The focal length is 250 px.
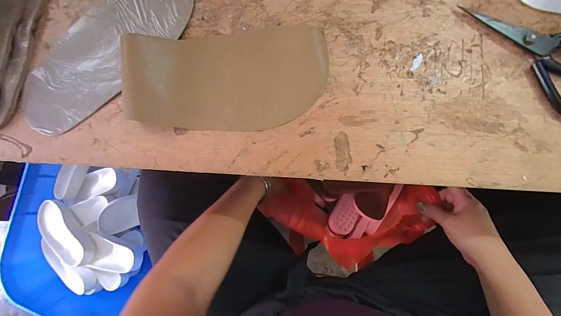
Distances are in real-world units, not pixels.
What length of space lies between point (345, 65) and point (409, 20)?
7.7 cm

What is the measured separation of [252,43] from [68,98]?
0.223 m

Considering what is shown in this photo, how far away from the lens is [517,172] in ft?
0.748

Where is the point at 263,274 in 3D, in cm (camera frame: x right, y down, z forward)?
(-2.9, 19.4, 41.0)

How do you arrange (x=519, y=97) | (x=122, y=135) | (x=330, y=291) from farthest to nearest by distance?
(x=330, y=291) → (x=122, y=135) → (x=519, y=97)

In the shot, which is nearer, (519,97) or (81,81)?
(519,97)

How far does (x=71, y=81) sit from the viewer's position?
287 mm

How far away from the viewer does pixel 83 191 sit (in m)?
0.786

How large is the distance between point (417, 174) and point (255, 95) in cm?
18.1

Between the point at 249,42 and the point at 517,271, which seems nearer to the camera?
the point at 249,42

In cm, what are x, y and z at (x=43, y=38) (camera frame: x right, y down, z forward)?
(-28.9, -14.5, 30.0)

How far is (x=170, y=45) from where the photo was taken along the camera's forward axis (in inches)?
10.65

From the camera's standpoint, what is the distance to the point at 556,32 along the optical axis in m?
0.235

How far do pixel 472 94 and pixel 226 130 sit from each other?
0.248 metres

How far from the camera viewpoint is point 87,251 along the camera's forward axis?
700 mm

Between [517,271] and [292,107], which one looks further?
[517,271]

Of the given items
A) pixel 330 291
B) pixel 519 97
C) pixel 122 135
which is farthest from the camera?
pixel 330 291

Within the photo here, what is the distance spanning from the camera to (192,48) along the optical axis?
0.895 ft

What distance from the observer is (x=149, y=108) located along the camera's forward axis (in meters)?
0.260

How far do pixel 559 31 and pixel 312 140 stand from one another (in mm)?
255

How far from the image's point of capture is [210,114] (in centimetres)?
26.5

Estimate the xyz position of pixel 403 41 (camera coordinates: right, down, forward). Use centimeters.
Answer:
(12.5, -11.9, 25.0)

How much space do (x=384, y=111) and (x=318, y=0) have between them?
139mm
